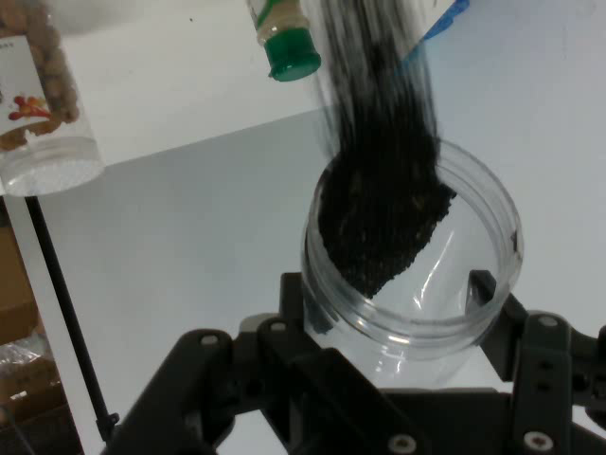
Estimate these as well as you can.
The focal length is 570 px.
1. From the viewpoint of this shot, is the spot at pixel column 512, row 35 under 0.4 meters away? (Y/N)
N
2. From the viewpoint of this shot, is the spot at pixel column 128, row 402 under 0.8 meters away? (Y/N)
N
3. From the viewpoint of this shot, is the spot at pixel column 96, row 408 under 0.4 meters away? (Y/N)
N
4. From the viewpoint of this shot, is the spot at pixel column 114, row 342 under 2 meters away? (Y/N)
Y
5. From the viewpoint of this shot, is the spot at pixel column 114, row 294 under 2 meters away? (Y/N)
Y
